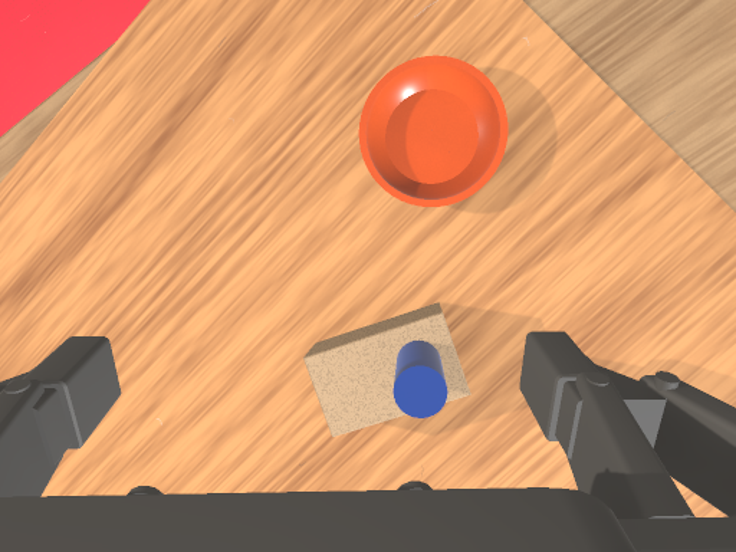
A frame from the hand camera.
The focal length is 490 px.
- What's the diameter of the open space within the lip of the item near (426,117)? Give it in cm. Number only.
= 5.5
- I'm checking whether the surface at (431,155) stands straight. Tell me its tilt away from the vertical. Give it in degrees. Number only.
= 90
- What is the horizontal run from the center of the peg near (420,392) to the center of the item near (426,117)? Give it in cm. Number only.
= 9.4
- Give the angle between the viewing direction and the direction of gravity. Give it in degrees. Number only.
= 8
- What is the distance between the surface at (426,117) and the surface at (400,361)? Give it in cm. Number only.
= 10.7
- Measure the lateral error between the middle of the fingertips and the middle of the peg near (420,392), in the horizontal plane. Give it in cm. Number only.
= 3.3
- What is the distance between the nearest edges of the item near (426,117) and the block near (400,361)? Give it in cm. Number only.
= 4.3
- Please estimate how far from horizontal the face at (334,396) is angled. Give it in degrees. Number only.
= 0
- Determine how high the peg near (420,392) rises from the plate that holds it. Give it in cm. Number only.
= 3.7
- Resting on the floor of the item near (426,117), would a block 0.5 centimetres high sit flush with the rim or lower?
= yes
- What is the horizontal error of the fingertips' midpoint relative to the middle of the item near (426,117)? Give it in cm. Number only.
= 8.2
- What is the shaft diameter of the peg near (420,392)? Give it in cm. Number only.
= 1.8
